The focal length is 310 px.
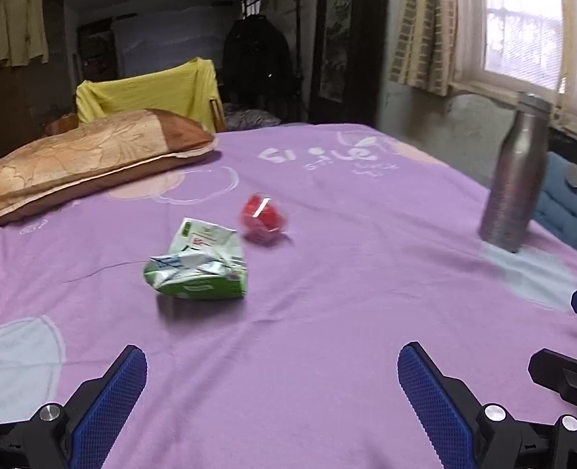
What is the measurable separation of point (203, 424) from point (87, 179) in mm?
479

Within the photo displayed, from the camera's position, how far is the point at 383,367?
0.214m

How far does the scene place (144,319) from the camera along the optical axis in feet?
0.817

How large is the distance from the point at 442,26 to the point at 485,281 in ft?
4.309

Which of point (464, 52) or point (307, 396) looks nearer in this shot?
point (307, 396)

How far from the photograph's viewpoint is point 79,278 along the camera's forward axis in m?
0.292

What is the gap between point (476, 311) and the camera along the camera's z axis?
26.0 centimetres

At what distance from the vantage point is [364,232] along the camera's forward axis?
376mm

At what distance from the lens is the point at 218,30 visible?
3.901 m

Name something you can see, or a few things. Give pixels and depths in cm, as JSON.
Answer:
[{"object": "brown pillow", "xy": [80, 164], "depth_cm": 46.0}, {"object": "tall steel bottle", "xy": [512, 173], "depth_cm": 31.1}, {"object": "purple tablecloth", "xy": [298, 391], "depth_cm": 19.8}, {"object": "small red wrapper", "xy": [263, 219], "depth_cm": 33.4}]

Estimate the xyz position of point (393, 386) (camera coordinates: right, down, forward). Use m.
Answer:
(0.079, 0.110, 0.199)

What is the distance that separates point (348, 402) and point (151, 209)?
14.76 inches

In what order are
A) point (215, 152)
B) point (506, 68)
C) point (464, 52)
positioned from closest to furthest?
point (215, 152)
point (506, 68)
point (464, 52)

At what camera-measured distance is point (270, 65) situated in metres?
2.243

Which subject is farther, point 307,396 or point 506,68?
point 506,68

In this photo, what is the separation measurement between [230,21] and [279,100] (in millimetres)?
2672

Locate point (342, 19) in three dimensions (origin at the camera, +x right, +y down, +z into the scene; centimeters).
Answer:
(35.3, -135.9, 159.7)

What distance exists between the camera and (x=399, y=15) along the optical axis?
3.767 ft
